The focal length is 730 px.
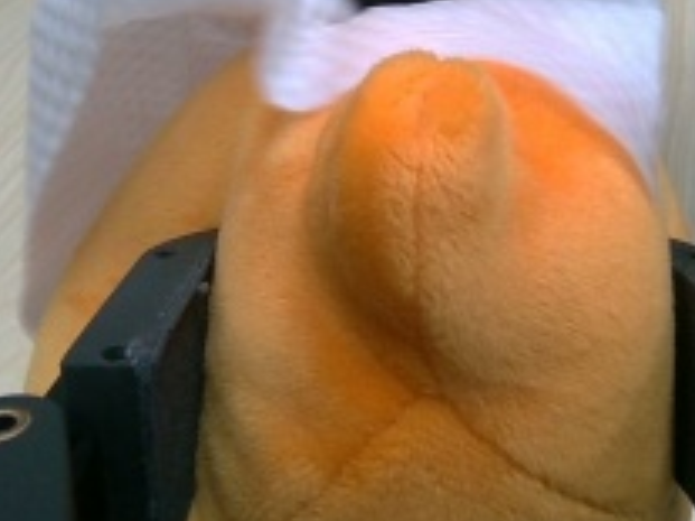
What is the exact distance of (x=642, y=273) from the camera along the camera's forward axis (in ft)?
0.26

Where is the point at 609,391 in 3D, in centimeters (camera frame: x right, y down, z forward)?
(2.7, 1.4, 7.5)

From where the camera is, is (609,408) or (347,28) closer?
(609,408)

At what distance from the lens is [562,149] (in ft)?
0.26

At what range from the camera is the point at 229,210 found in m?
0.09

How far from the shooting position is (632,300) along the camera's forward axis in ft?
0.25

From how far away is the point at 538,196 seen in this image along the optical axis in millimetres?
75

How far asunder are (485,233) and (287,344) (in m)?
0.02

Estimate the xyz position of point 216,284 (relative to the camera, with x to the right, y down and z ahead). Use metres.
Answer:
(-0.015, 0.003, 0.086)

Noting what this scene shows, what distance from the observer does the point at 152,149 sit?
0.10 metres

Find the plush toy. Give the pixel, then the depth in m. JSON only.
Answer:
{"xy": [438, 388], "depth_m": 0.075}

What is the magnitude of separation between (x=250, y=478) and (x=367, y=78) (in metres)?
0.04

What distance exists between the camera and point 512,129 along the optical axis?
0.08 meters

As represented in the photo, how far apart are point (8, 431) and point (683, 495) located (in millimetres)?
75

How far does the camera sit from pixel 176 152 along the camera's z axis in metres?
0.10

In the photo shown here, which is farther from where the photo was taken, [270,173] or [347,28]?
[347,28]

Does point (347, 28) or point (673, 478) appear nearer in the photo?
point (673, 478)
